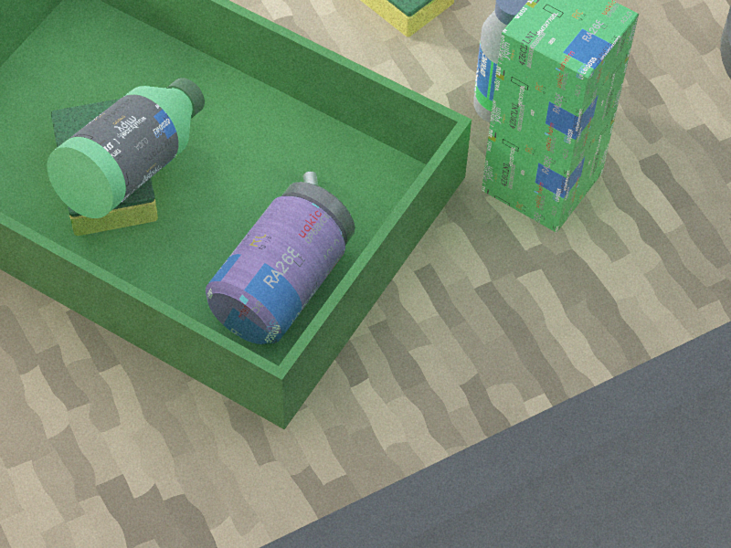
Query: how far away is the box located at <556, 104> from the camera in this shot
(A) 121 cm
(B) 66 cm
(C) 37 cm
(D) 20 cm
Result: A
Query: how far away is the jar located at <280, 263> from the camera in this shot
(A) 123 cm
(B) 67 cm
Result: A
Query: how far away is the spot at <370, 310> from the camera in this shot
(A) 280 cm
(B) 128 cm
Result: B
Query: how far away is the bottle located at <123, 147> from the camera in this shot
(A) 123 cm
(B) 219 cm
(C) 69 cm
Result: A
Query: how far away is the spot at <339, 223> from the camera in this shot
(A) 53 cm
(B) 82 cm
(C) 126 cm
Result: C
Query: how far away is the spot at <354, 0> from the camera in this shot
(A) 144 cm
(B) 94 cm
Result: A
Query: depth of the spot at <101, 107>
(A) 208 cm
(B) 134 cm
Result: B
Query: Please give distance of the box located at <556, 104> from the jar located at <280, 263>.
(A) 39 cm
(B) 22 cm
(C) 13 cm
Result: B
